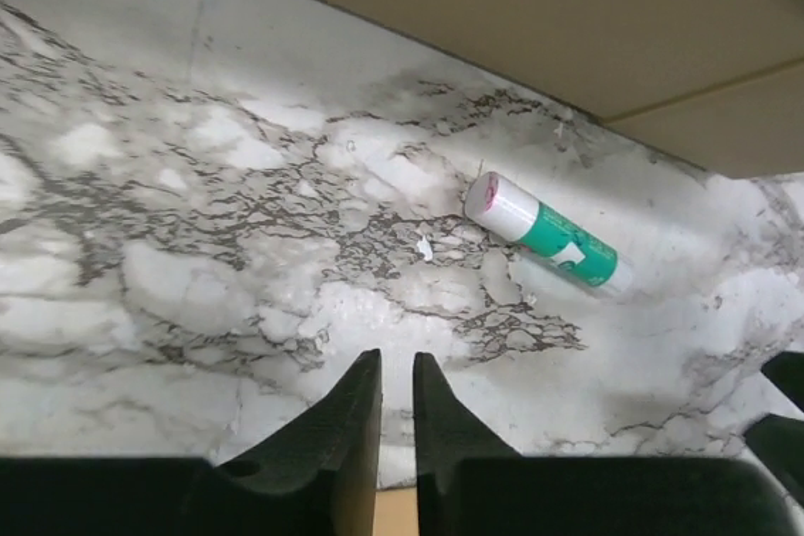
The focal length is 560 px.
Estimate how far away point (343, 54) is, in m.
0.19
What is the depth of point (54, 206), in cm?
15.1
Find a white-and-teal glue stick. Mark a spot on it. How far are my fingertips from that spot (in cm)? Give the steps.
Where the fingertips would meet: at (397, 365), depth ~ 14.9 cm
White-and-teal glue stick: at (505, 209), depth ~ 20.9 cm
Forward = object depth - fingertip depth = 20.9 - 14.9 = 6.0 cm
Right of the fingertips ~ 3.8 cm
Down from the fingertips ~ -5.1 cm
Total distance = sqrt(forward**2 + right**2 + down**2) = sqrt(6.0**2 + 3.8**2 + (-5.1)**2) = 8.7 cm
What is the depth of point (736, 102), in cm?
19.9
